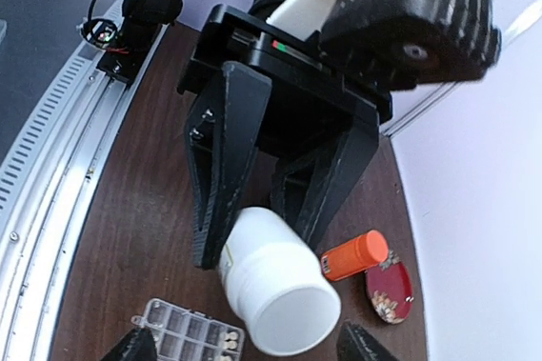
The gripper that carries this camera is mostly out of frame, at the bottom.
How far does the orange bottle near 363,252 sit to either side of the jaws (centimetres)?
right 17.6 centimetres
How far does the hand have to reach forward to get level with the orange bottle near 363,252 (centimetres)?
29.8 centimetres
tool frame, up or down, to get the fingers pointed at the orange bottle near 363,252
down
